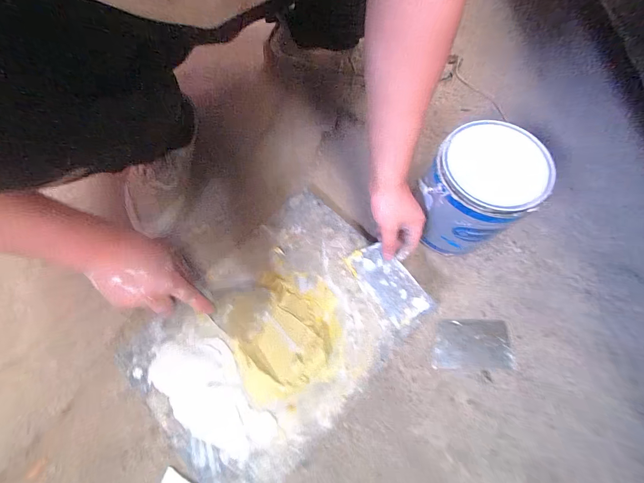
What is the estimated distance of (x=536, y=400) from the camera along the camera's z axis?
448 mm

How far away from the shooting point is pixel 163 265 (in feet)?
1.159

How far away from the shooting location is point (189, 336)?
0.474 metres

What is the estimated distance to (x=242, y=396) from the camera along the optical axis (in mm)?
439

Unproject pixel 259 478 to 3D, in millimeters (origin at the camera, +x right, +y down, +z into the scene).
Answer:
(-90, 337, 409)

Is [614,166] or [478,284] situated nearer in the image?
[478,284]

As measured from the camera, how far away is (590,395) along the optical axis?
44.9 cm

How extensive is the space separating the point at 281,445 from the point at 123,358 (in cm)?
28.6

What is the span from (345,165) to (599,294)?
50.6 cm

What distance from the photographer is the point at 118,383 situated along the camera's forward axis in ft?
1.509

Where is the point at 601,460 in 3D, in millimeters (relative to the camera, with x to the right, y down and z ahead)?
(408, 319, 420)

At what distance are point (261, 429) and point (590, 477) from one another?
0.479 metres

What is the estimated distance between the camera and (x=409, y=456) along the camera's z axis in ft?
1.399

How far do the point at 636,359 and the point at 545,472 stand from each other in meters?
0.245

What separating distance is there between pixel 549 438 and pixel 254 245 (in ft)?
1.809

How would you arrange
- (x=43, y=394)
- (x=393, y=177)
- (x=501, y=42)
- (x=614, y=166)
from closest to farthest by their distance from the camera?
(x=393, y=177) < (x=43, y=394) < (x=614, y=166) < (x=501, y=42)

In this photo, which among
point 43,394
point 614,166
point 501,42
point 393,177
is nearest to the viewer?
point 393,177

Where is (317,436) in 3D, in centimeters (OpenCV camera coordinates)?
(-0.6, 29.0, 42.7)

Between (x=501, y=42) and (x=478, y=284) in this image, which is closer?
(x=478, y=284)

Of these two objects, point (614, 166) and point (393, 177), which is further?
point (614, 166)

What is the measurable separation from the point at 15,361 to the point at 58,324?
0.250ft

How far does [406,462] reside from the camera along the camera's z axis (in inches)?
16.67

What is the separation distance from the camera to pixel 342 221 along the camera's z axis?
0.537 meters
